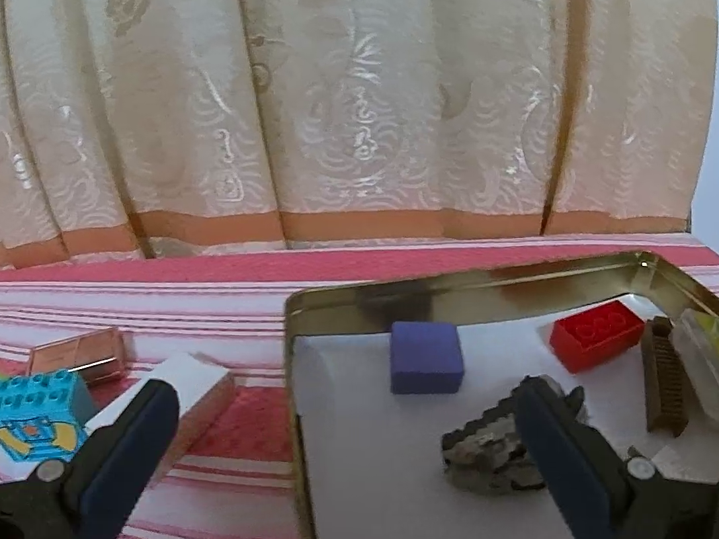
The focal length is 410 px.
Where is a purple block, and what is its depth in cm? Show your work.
Position in the image: (426, 358)
Opposite edges: (389, 358), (463, 357)
Size in pixels = √((463 - 389)² + (358 - 357)²) = 74 px
Real size ≈ 4.1 cm
Depth = focal length · real size / size in pixels = 410 · 4.1 / 74 = 22.7 cm
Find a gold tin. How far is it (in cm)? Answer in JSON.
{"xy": [489, 272], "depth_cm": 24.8}
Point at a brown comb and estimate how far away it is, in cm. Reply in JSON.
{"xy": [664, 384], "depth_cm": 17.5}
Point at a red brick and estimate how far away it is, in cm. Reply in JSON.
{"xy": [598, 334], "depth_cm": 21.4}
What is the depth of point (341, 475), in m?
0.17
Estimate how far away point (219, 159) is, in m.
0.34
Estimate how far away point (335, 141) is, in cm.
34.2
